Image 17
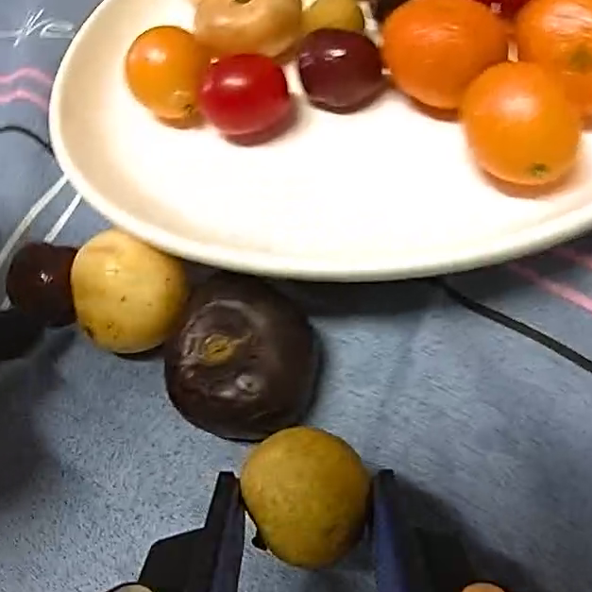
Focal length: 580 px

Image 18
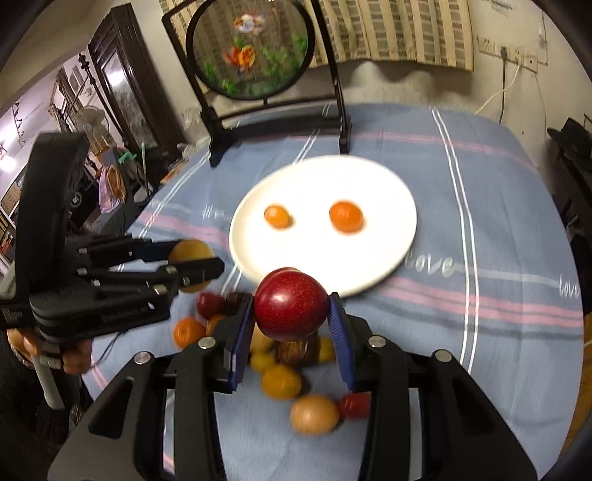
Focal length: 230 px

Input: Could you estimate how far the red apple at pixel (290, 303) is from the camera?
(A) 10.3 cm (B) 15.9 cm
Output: (A) 10.3 cm
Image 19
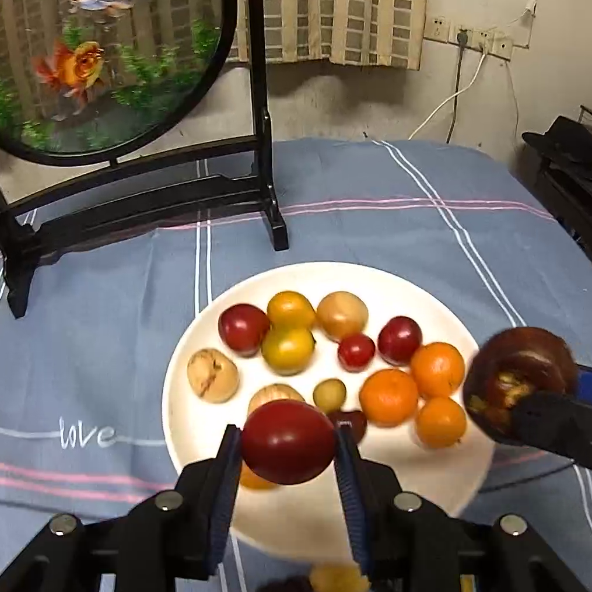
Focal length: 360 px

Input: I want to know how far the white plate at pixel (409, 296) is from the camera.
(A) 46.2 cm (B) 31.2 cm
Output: (B) 31.2 cm
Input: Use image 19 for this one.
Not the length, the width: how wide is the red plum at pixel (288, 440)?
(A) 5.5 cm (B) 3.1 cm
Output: (B) 3.1 cm
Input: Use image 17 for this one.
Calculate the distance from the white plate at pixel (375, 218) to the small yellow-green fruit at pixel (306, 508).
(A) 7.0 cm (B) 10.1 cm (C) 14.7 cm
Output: (B) 10.1 cm
